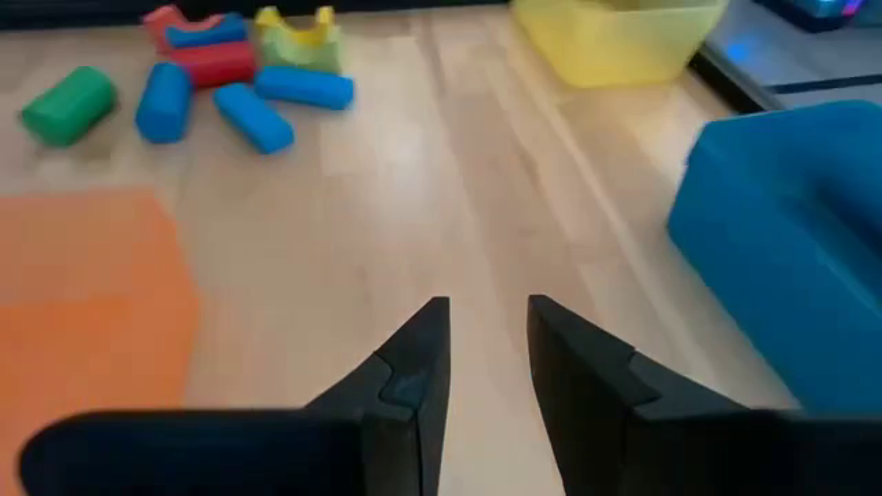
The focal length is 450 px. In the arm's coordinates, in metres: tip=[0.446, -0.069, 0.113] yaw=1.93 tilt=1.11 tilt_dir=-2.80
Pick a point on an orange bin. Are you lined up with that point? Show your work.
Orange bin: pixel (99, 303)
Going straight down, the gripper lands at: (457, 469)
Error right in the image: about -0.191 m
Error up in the image: about 0.078 m
Image right, in the arm's axes = (cos(yaw), sin(yaw)) = (cos(1.93), sin(1.93)) = (-0.352, 0.936)
Image up, in the arm's axes = (-sin(yaw), cos(yaw)) = (-0.936, -0.352)
Move = error right * image right + error up * image up = -0.191 * (-0.352, 0.936) + 0.078 * (-0.936, -0.352) = (-0.006, -0.206) m
Goal = tip + move = (0.446, -0.069) + (-0.006, -0.206) = (0.440, -0.275) m
Distance to move = sqrt((-0.006)^2 + (-0.206)^2) = 0.206 m
Lined up (within 0.02 m)? 0.206 >= 0.02, so no
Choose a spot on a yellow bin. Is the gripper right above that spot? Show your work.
Yellow bin: pixel (611, 42)
Going straight down, the gripper lands at: (457, 469)
Error right in the image: about 0.123 m
Error up in the image: about 0.293 m
Image right, in the arm's axes = (cos(yaw), sin(yaw)) = (cos(1.93), sin(1.93)) = (-0.352, 0.936)
Image up, in the arm's axes = (-sin(yaw), cos(yaw)) = (-0.936, -0.352)
Move = error right * image right + error up * image up = 0.123 * (-0.352, 0.936) + 0.293 * (-0.936, -0.352) = (-0.318, 0.012) m
Goal = tip + move = (0.446, -0.069) + (-0.318, 0.012) = (0.128, -0.057) m
Distance to move = sqrt((-0.318)^2 + 0.012^2) = 0.318 m
Lined up (within 0.02 m)? 0.318 >= 0.02, so no
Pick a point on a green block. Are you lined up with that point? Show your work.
Green block: pixel (65, 110)
Going straight down, the gripper lands at: (457, 469)
Error right in the image: about -0.269 m
Error up in the image: about 0.215 m
Image right, in the arm's axes = (cos(yaw), sin(yaw)) = (cos(1.93), sin(1.93)) = (-0.352, 0.936)
Image up, in the arm's axes = (-sin(yaw), cos(yaw)) = (-0.936, -0.352)
Move = error right * image right + error up * image up = -0.269 * (-0.352, 0.936) + 0.215 * (-0.936, -0.352) = (-0.107, -0.327) m
Goal = tip + move = (0.446, -0.069) + (-0.107, -0.327) = (0.339, -0.396) m
Distance to move = sqrt((-0.107)^2 + (-0.327)^2) = 0.344 m
Lined up (within 0.02 m)? 0.344 >= 0.02, so no
